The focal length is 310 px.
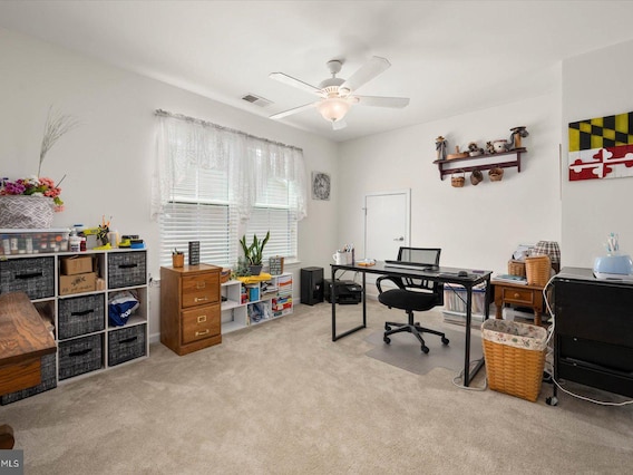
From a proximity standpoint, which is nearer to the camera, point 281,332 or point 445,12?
point 445,12

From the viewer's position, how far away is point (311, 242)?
520cm

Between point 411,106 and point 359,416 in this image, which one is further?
point 411,106

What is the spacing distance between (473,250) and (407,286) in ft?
4.54

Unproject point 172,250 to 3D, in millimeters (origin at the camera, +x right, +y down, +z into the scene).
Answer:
(-1634, 146, 3410)

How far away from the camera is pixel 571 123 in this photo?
298cm

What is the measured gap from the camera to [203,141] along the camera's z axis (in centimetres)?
353

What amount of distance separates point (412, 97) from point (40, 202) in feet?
12.6

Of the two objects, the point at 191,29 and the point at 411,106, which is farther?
the point at 411,106

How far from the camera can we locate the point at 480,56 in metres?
2.88

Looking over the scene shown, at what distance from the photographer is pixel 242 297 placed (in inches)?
148

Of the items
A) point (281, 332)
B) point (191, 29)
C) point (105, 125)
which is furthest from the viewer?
point (281, 332)

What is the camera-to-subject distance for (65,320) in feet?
7.69

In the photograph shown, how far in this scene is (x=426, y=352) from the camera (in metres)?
3.04

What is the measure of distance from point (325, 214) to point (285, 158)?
133cm

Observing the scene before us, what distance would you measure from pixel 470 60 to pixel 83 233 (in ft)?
12.7

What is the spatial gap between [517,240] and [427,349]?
2.00 m

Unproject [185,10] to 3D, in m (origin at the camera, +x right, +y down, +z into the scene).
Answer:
(-0.96, -1.65, 2.20)

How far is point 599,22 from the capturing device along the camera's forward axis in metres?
2.46

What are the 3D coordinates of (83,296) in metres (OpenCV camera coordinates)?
(-1.92, 0.48, 2.45)

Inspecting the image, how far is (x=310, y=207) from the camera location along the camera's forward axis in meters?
5.16

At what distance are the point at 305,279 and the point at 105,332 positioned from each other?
9.22ft

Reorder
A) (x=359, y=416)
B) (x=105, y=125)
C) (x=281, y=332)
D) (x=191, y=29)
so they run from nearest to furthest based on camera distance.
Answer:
(x=359, y=416)
(x=191, y=29)
(x=105, y=125)
(x=281, y=332)
